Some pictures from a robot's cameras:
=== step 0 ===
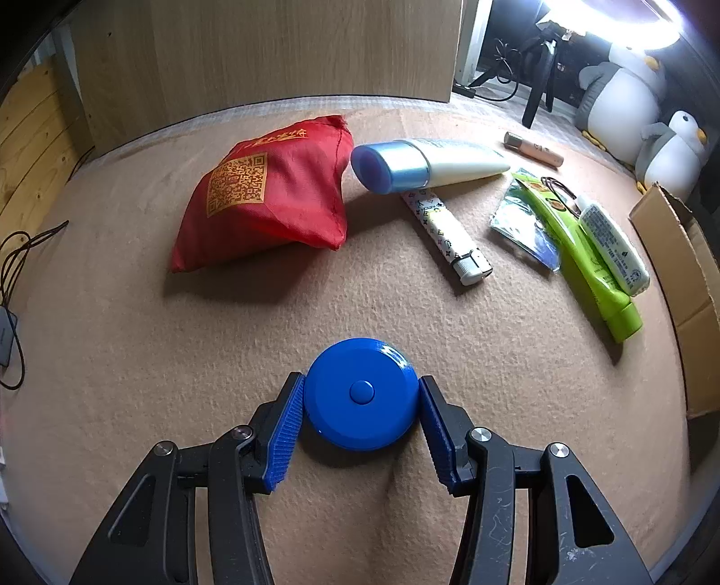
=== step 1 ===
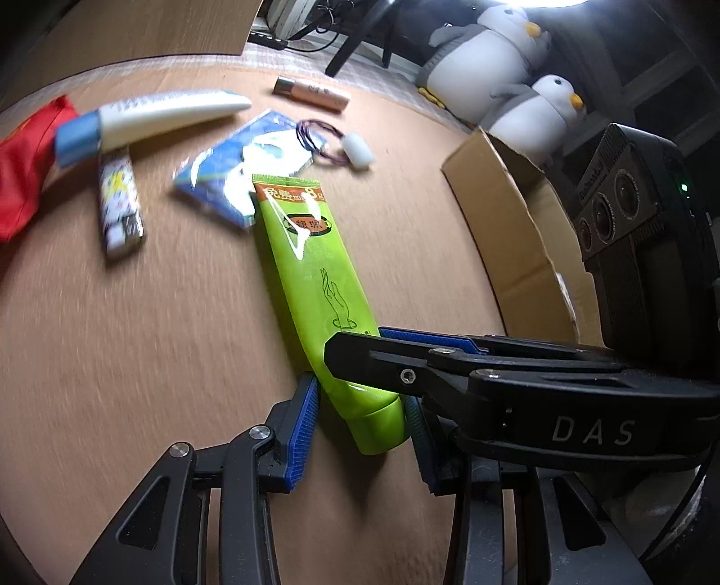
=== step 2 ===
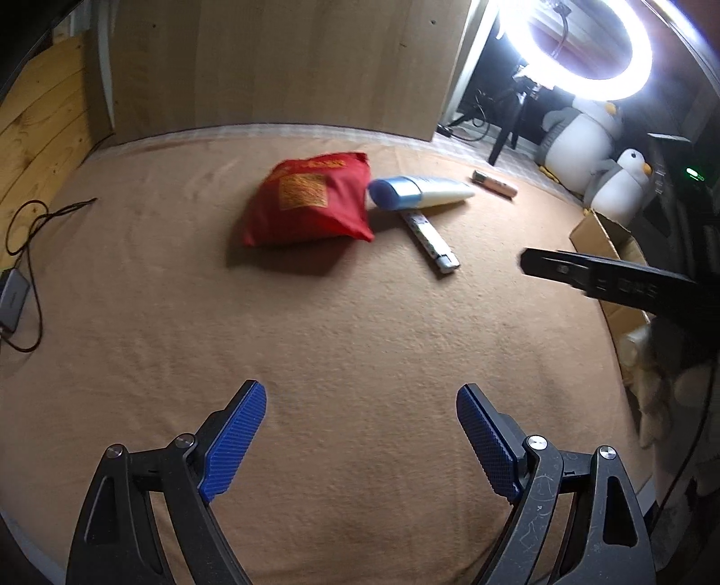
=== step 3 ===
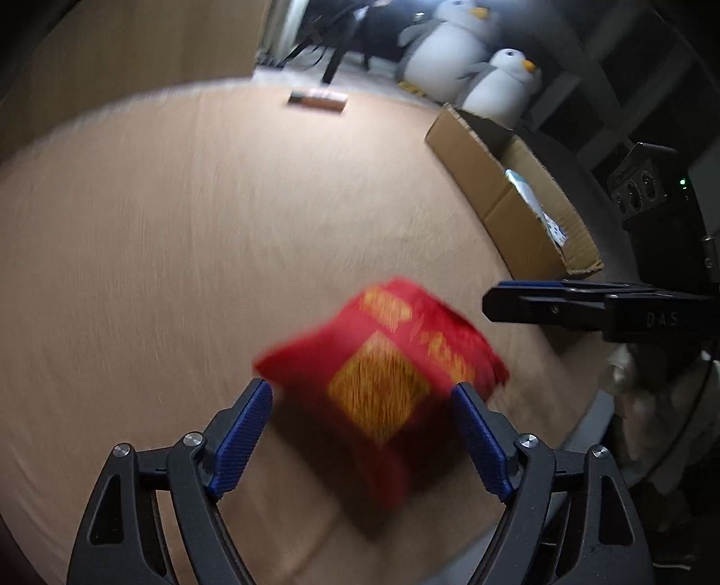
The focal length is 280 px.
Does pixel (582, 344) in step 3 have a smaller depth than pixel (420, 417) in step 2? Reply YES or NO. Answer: NO.
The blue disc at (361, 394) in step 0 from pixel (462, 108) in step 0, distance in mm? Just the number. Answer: 358
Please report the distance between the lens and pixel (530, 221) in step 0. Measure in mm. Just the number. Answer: 170
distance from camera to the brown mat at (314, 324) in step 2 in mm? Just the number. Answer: 196
